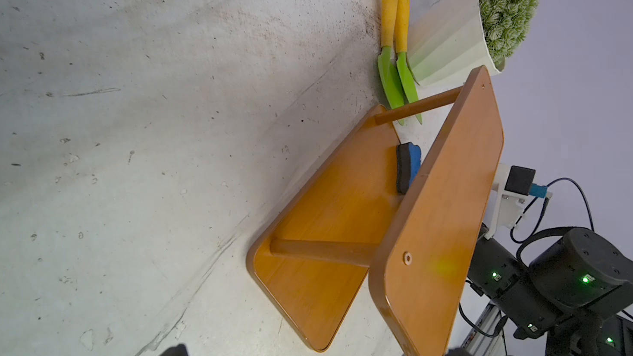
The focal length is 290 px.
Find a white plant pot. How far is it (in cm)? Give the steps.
Position in the image: (448, 45)
Edges: (407, 55), (482, 28)
Size in pixels = sqrt((482 - 407)**2 + (55 - 28)**2) = 80 px
Real size ~ 11.5 cm
Depth = focal length * real size / size in pixels = 290 * 11.5 / 80 = 41.7 cm
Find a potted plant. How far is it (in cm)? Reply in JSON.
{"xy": [471, 29], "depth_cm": 41.0}
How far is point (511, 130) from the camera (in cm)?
66.2
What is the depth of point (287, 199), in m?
0.30
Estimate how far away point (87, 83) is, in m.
0.19
